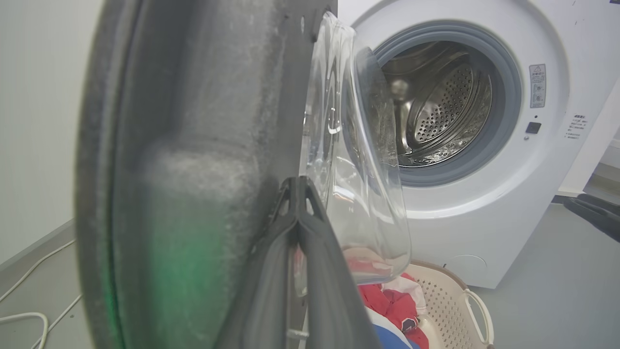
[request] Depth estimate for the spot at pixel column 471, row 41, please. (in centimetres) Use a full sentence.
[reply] The spot at pixel column 471, row 41 is at a depth of 42.1 centimetres.
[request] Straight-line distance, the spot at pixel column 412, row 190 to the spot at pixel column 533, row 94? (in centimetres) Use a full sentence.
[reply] The spot at pixel column 412, row 190 and the spot at pixel column 533, row 94 are 30.0 centimetres apart.
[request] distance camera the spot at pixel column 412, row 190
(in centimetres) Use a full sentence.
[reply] In this image, the depth of the spot at pixel column 412, row 190 is roughly 57.8 centimetres.
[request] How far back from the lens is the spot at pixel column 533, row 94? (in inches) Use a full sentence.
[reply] Measured from the camera, the spot at pixel column 533, row 94 is 17.2 inches away.
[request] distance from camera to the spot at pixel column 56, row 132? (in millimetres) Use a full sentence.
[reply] The spot at pixel column 56, row 132 sits 683 millimetres from the camera.
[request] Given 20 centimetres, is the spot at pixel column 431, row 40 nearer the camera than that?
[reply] no
